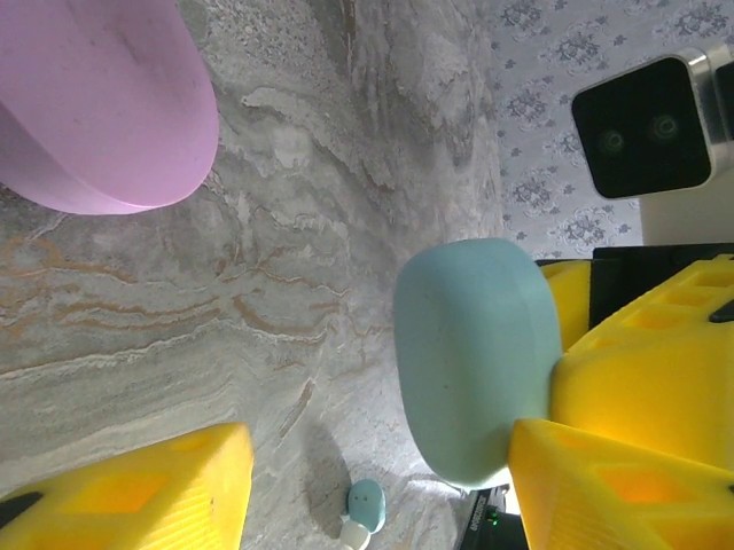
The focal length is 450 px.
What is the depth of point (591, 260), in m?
0.159
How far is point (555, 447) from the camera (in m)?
0.075
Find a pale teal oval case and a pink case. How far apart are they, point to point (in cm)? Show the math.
Pale teal oval case: pixel (477, 331), depth ≈ 9.3 cm
Pink case: pixel (110, 120), depth ≈ 7.0 cm
Gap across the image ≈ 7.3 cm
Depth gap = 9.3 − 7.0 = 2.3 cm
Distance = √(gap across the image² + depth gap²) = √(7.3² + 2.3²) = 7.7 cm
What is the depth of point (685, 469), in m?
0.067
